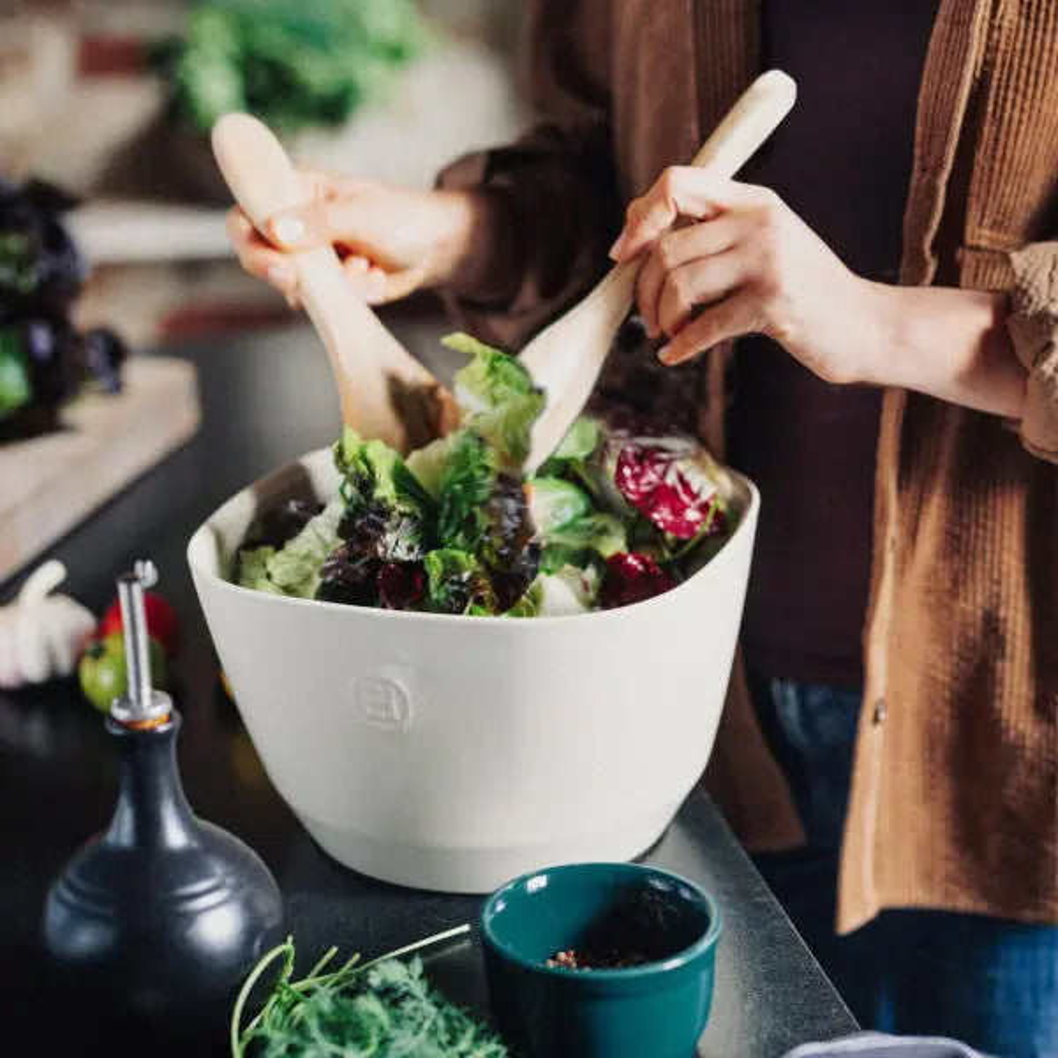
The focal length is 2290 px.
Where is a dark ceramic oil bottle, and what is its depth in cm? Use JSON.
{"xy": [157, 880], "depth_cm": 87.7}
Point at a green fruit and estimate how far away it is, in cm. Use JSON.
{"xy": [113, 670], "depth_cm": 116.9}
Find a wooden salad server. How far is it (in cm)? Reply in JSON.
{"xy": [616, 290], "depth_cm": 107.3}
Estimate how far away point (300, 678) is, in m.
0.954
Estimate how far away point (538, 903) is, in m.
0.894
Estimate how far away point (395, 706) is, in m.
0.942
